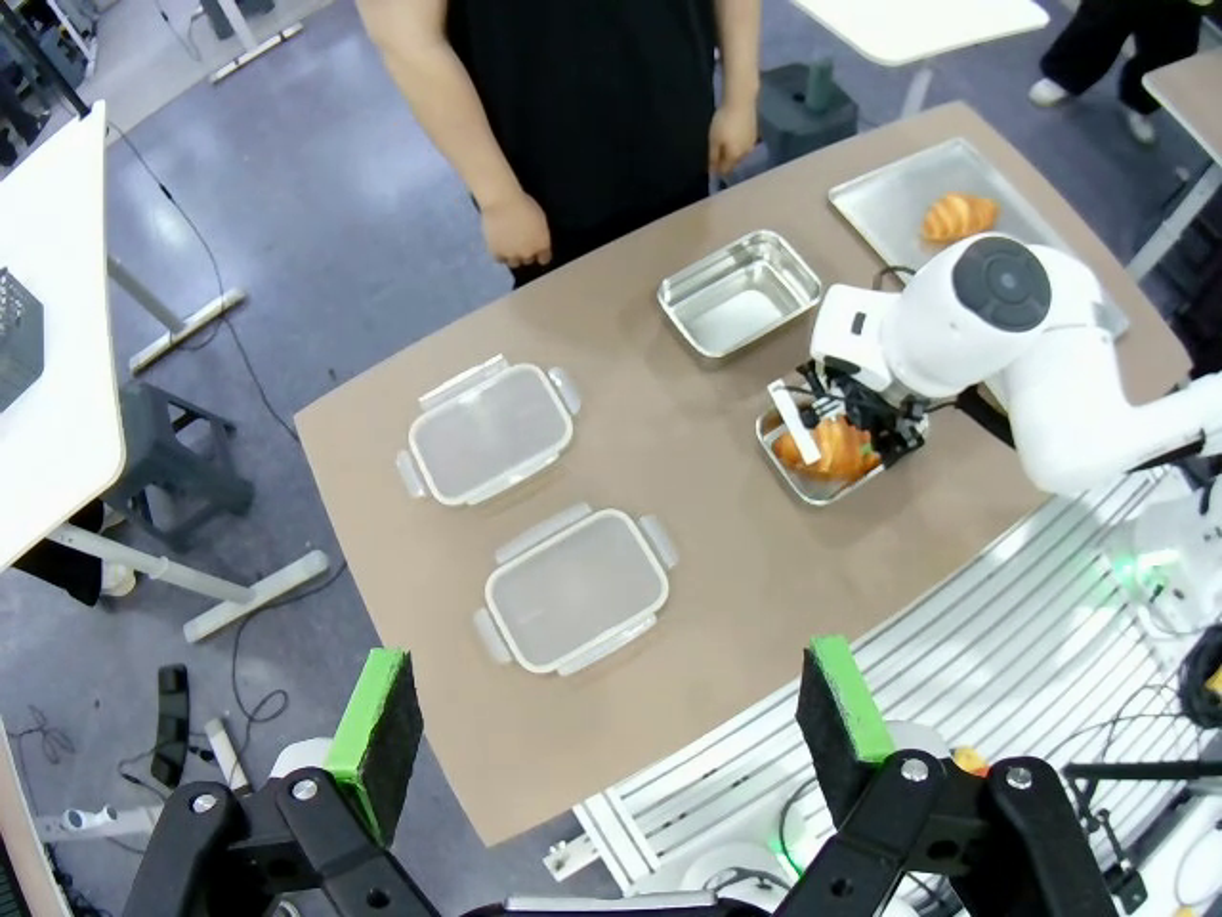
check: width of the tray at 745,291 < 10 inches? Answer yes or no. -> Yes
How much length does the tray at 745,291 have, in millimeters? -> Around 185 millimeters
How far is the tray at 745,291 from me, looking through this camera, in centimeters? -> Around 88.0 centimeters
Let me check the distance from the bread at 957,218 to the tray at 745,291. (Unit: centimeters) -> Around 33.3 centimeters
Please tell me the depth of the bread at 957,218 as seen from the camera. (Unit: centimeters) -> Around 84.6 centimeters
